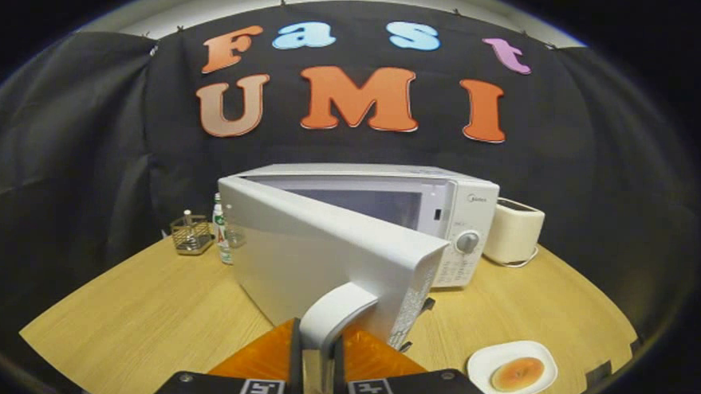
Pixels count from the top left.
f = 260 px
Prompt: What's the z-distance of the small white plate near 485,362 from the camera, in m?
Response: 0.216 meters.

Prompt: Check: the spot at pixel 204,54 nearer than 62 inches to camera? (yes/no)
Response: Yes.

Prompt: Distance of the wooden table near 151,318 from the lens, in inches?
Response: 10.9 inches.

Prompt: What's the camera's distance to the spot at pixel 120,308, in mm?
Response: 279 millimeters.

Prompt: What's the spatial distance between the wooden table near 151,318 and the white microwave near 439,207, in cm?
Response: 49.6 centimeters.

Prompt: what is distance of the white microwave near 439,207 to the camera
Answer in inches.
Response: 15.0 inches.

